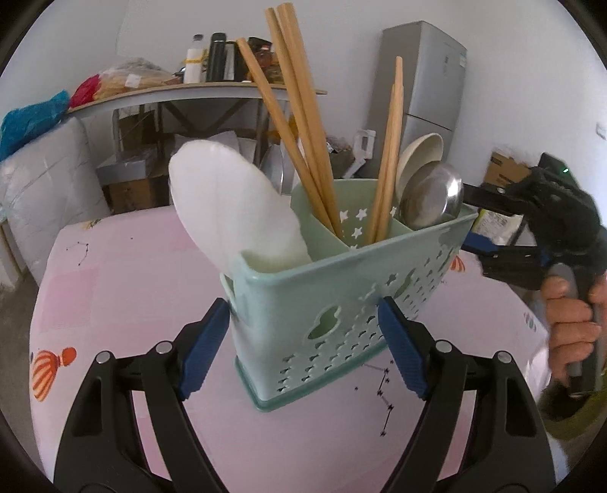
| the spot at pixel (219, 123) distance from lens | 150 cm |
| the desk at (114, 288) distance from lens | 20 cm |
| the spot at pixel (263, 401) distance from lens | 14 cm |
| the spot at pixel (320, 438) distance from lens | 13 cm |
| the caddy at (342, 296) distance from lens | 10 cm |
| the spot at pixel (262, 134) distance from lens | 145 cm |
